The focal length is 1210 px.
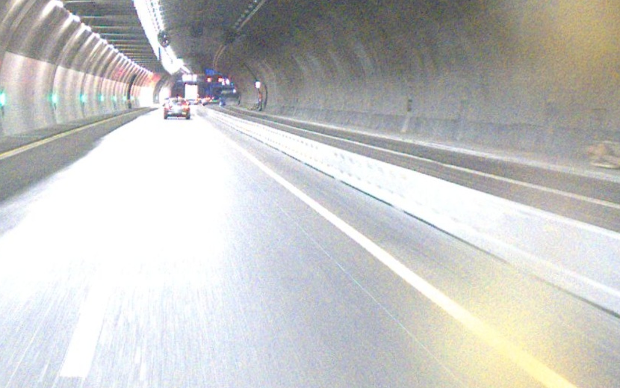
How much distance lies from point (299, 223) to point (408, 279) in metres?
4.52

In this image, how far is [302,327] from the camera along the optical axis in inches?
320

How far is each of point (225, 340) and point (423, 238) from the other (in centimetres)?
610

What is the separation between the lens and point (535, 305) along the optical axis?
9.29 metres

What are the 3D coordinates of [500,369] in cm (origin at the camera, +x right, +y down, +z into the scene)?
(107, 94, 706)

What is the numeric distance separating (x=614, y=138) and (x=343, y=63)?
44427 mm

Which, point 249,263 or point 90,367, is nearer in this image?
point 90,367

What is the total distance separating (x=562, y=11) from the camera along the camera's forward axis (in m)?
31.9

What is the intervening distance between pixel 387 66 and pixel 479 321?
50.6 meters

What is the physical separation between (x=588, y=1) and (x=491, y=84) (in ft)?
35.2

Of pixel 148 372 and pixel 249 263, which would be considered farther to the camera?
pixel 249 263

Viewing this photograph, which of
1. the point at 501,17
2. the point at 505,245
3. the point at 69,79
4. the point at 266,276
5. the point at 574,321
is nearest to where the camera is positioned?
the point at 574,321

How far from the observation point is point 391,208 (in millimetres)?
17050

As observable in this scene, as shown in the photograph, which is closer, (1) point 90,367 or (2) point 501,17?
(1) point 90,367

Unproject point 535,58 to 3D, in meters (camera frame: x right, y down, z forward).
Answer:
(6.53, -3.76, 35.54)

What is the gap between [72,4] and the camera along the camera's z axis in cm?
4921

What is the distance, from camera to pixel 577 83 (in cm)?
3226

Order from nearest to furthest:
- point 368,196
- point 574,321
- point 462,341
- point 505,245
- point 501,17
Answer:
point 462,341 < point 574,321 < point 505,245 < point 368,196 < point 501,17

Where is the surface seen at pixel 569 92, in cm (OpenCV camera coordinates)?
(691, -261, 3290)

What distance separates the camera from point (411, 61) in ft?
174

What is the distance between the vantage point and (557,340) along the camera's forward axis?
26.1 ft

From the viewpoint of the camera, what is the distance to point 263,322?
8233 mm

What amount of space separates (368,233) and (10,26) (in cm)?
2987
